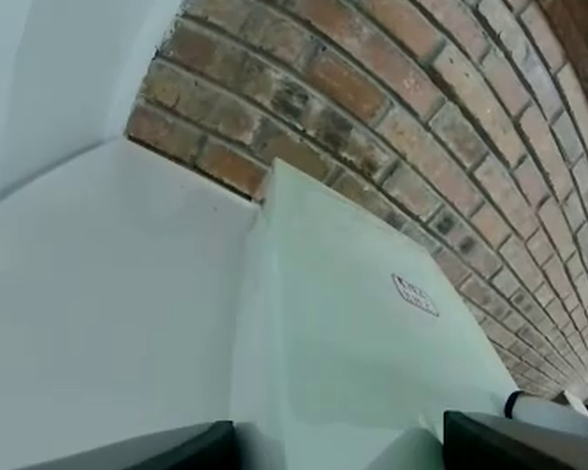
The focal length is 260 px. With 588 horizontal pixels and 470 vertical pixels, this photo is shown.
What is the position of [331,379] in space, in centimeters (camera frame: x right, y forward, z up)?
(1.2, 8.0, -4.8)

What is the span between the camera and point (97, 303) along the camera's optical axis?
0.517 feet

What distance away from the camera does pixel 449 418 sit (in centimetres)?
6.4

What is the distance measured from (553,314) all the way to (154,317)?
0.970 m

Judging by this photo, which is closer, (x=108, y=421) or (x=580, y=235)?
(x=108, y=421)

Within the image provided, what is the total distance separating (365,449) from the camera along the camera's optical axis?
2.42 inches

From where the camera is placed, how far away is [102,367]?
0.420ft

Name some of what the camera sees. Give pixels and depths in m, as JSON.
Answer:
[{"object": "sheet", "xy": [335, 359], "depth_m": 0.087}]

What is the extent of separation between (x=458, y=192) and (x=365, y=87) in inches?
8.85

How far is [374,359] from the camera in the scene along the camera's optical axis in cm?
9.1

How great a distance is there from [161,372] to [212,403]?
3.7 centimetres

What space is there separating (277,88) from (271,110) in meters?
0.027

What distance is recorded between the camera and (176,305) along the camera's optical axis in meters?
0.192

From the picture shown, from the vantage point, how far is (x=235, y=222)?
1.063ft

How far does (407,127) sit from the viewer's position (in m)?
0.353

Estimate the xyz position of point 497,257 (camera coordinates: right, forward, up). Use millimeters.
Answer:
(418, 457, -31)

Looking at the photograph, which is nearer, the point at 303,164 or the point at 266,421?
the point at 266,421
